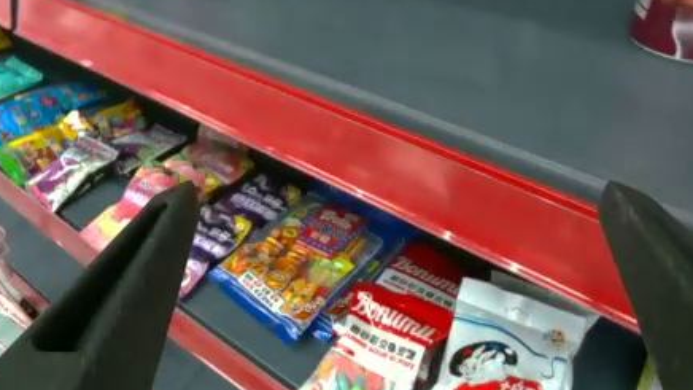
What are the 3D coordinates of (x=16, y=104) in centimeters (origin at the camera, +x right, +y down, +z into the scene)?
(-61.7, -16.9, 100.1)

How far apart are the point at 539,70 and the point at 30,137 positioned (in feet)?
3.06

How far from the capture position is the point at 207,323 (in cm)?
66.3

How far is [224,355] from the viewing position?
0.64 m

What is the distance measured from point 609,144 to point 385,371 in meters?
0.41

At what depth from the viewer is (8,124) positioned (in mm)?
964

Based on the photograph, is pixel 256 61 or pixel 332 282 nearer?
pixel 256 61

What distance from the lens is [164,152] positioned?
3.058ft

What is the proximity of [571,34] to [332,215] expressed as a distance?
1.504 ft

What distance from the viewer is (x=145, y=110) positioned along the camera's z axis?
1050 mm

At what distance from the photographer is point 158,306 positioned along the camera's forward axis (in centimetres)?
10.3

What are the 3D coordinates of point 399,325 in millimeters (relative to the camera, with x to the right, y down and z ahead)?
(63, 152, 599)

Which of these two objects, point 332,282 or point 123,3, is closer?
point 123,3

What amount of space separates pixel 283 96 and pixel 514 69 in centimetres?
13.3

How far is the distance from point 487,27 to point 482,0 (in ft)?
0.17

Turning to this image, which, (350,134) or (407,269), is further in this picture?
(407,269)

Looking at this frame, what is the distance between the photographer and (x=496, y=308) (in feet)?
1.96

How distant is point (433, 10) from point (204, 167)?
58.1cm

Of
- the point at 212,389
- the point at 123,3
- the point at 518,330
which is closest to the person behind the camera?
the point at 123,3

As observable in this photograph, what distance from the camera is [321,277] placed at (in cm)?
67.3

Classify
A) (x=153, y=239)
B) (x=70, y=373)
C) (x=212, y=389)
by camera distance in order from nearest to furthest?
(x=70, y=373) → (x=153, y=239) → (x=212, y=389)

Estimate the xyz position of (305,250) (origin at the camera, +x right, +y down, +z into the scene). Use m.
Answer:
(-0.053, 0.077, 0.705)

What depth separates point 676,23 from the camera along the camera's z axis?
0.29m
